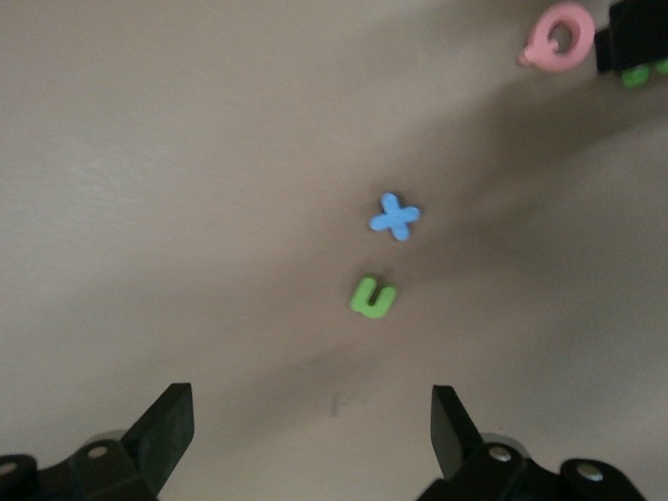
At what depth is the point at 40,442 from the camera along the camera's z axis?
0.295m

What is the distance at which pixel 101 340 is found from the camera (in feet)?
0.900

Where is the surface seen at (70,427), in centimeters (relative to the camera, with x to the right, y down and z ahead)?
(-19.4, 12.5, 29.1)

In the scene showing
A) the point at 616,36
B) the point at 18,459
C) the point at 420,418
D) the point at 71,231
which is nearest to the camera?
the point at 18,459

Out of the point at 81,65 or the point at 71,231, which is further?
the point at 71,231

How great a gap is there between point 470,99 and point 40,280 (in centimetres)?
29.6

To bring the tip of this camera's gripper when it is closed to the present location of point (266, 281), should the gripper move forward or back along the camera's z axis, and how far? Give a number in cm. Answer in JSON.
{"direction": "forward", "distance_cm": 10.0}

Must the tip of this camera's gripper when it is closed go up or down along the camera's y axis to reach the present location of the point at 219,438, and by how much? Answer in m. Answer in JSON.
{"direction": "down", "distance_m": 0.072}

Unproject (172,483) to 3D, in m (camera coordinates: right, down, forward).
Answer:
(-0.124, 0.173, 0.303)

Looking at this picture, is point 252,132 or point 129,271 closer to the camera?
point 252,132

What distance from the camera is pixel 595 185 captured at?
249 millimetres

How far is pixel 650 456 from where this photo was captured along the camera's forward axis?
0.972ft

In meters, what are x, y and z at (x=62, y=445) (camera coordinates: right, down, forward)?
(-0.203, 0.140, 0.295)

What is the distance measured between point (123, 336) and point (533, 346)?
0.280 m

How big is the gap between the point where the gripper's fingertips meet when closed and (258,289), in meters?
0.116

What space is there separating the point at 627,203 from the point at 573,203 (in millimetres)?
34

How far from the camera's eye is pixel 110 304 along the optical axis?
0.268 metres

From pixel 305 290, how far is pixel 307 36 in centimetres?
15.3

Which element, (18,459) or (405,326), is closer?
(18,459)

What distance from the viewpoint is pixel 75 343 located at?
27.5cm

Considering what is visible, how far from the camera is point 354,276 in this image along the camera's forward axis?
0.264 meters

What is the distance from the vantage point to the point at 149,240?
25.8cm

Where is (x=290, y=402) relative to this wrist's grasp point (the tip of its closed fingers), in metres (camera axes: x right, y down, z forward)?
(-0.023, 0.042, 0.122)

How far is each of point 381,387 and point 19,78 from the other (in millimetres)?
296

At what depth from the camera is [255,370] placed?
0.280 meters

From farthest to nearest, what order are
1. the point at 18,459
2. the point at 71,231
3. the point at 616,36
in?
1. the point at 71,231
2. the point at 616,36
3. the point at 18,459

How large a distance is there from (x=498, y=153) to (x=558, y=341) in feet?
0.444
